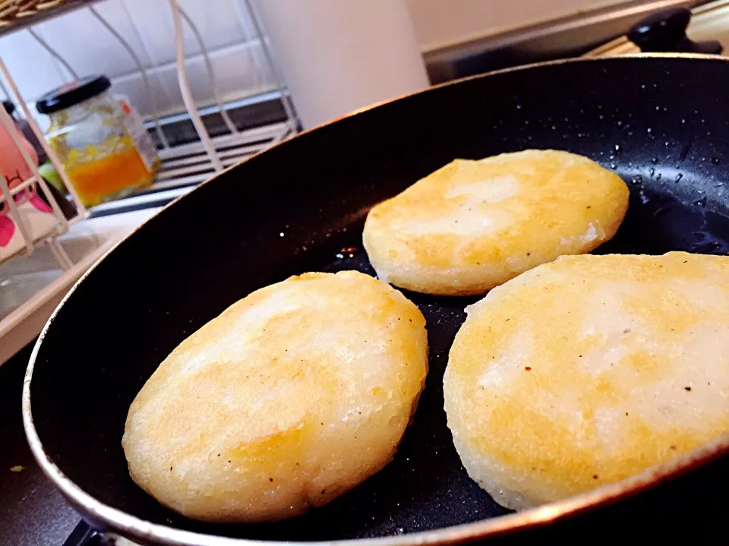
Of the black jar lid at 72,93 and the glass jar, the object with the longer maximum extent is the glass jar.
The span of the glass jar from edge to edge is 3 inches.
